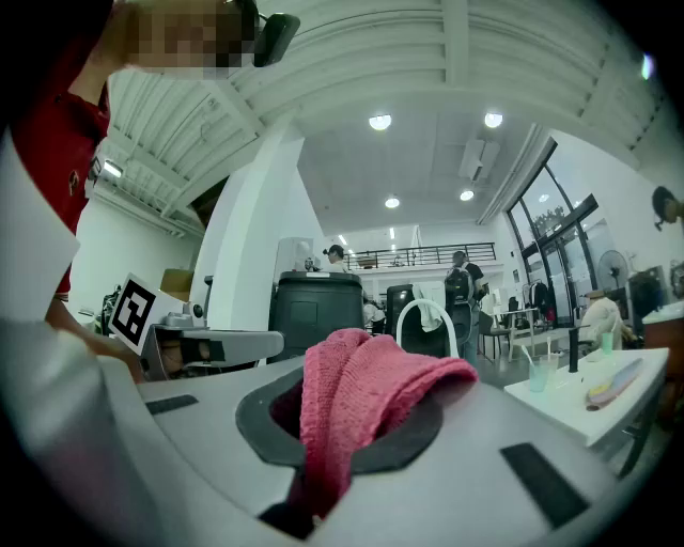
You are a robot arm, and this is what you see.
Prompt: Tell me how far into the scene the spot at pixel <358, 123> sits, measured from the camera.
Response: It's about 3.11 meters away.

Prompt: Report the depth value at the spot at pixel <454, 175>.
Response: It's roughly 3.99 meters from the lens.

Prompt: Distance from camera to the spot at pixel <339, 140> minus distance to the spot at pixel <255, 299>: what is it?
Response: The gap is 2.88 meters.

